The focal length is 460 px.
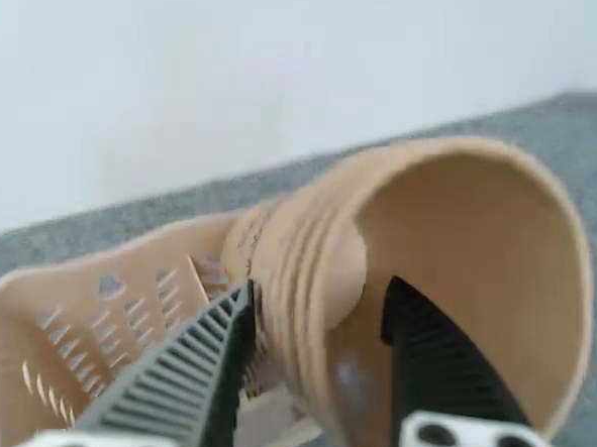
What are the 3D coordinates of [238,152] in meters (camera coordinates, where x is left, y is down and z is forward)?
(0.052, -0.062, 0.396)

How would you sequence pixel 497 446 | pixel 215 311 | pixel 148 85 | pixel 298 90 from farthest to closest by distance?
pixel 298 90 → pixel 148 85 → pixel 215 311 → pixel 497 446

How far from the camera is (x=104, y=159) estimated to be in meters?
0.335

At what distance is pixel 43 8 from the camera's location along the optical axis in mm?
244

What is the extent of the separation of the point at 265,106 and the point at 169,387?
1.004ft

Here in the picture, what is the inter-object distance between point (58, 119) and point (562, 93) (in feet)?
1.896

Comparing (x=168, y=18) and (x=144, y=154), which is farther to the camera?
(x=144, y=154)

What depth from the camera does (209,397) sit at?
0.088 m

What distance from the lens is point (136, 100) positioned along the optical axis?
0.311 metres

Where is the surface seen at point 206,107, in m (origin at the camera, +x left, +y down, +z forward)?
(0.069, -0.087, 0.342)

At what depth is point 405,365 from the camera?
0.312 feet

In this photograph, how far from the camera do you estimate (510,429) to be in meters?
0.077

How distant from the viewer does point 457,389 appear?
0.088m

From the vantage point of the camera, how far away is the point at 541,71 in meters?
0.526

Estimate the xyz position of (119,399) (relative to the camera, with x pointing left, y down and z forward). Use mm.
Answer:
(34, 33, 86)

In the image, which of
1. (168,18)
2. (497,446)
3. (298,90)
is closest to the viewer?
(497,446)

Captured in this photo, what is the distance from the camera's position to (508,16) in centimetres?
43.3

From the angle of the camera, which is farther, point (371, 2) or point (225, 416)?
point (371, 2)

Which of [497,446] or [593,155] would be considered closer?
[497,446]

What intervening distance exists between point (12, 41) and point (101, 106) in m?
0.064

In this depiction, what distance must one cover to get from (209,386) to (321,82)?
326 millimetres

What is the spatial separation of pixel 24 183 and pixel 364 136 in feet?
0.993

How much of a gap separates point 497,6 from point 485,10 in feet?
0.046
